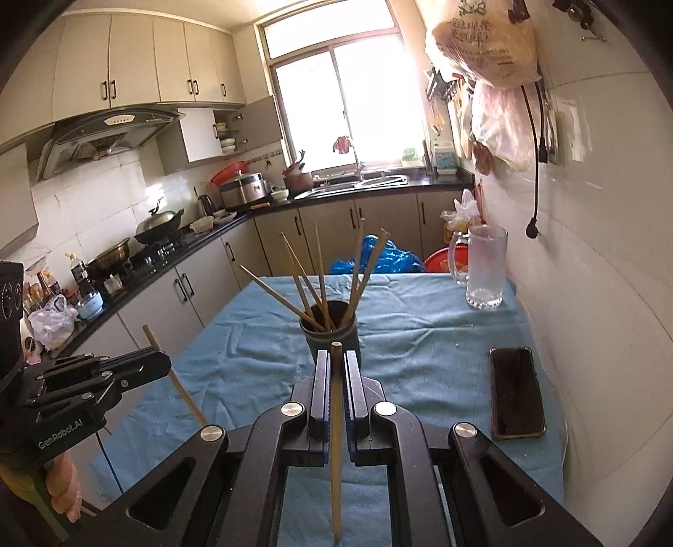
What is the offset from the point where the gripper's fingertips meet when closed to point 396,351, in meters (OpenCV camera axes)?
(0.105, 0.065, 0.282)

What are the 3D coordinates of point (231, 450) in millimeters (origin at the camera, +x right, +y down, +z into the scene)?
(-30, 48, 62)

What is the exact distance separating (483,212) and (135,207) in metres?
2.045

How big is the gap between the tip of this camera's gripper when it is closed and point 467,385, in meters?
0.289

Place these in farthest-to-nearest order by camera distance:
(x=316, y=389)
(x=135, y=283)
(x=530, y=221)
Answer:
1. (x=135, y=283)
2. (x=530, y=221)
3. (x=316, y=389)

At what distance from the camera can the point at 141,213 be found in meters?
1.322

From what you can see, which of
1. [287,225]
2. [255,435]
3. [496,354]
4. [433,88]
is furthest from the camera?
[287,225]

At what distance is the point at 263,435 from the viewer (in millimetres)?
66

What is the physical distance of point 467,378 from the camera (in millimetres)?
327

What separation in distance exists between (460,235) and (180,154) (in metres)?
1.759

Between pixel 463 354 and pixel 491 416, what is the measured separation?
12.4 cm

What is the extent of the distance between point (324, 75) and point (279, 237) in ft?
4.646

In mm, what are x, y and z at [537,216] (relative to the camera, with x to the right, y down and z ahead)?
(535, -192, 493)

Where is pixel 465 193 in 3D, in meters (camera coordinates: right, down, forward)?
(0.628, -0.455, 1.031)

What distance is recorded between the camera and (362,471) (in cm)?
24.8

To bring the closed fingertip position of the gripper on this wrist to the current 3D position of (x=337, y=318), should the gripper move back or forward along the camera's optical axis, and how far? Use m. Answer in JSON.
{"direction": "forward", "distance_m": 0.262}

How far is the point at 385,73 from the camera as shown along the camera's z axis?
4.669 feet

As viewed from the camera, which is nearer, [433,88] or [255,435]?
[255,435]

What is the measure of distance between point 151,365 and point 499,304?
0.553m

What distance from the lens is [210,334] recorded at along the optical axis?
0.560m

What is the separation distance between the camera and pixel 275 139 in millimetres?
1866

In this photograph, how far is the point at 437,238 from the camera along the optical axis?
140.3 centimetres

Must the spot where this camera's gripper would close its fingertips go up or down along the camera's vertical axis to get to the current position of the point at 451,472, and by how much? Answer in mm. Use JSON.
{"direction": "down", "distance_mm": 17}

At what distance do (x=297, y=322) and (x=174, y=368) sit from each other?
29.5 centimetres

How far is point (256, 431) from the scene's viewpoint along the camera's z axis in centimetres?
6.7

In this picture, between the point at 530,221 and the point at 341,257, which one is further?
the point at 341,257

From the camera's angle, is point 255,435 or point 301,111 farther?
point 301,111
